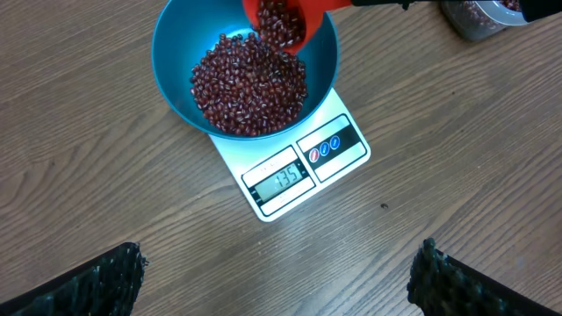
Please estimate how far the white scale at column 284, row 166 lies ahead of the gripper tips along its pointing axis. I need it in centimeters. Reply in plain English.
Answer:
Looking down the gripper's axis, the fingertips are behind the white scale at column 284, row 166 by 21.5 cm.
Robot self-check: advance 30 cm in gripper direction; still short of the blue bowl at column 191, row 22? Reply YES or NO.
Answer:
NO
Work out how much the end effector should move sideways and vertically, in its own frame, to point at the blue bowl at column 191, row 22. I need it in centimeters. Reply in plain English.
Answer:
The in-plane displacement from the gripper axis to the blue bowl at column 191, row 22 amounts to 9.2 cm to the left and 7.0 cm up.
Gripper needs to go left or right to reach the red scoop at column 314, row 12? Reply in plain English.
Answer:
The side of the gripper that the red scoop at column 314, row 12 is on is the right.
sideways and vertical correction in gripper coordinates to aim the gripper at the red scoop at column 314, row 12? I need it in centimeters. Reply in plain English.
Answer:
To center the red scoop at column 314, row 12 on the tool axis, the gripper moves 2.2 cm to the right and 7.6 cm up.
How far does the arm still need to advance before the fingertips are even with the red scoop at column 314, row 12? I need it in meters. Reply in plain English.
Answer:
The forward offset of the red scoop at column 314, row 12 from the gripper's fingertips along the gripper's pointing direction is 0.143 m.
